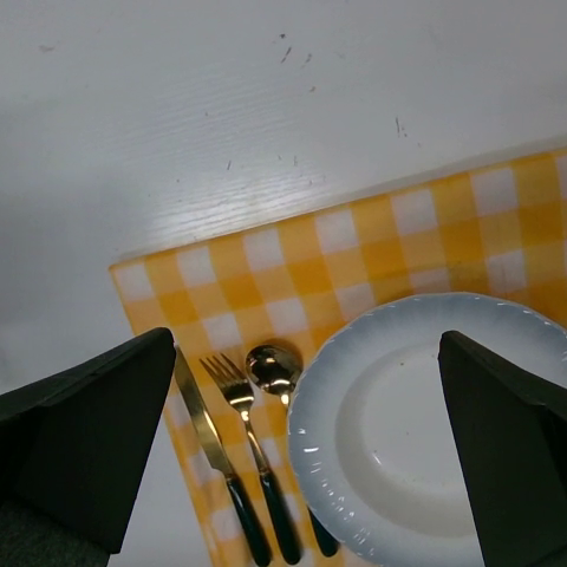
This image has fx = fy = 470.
**Question:** What's the sideways correction so the jaws line up with the white plate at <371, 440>?
Options: right by 4.1 cm | left by 4.1 cm
**Answer:** right by 4.1 cm

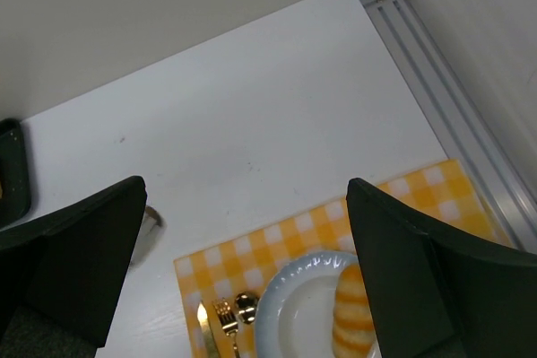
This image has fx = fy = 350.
**Question:** What's the sideways correction so the jaws line up with the plate at <292, 326>?
Options: right by 5.3 cm | left by 5.3 cm
**Answer:** right by 5.3 cm

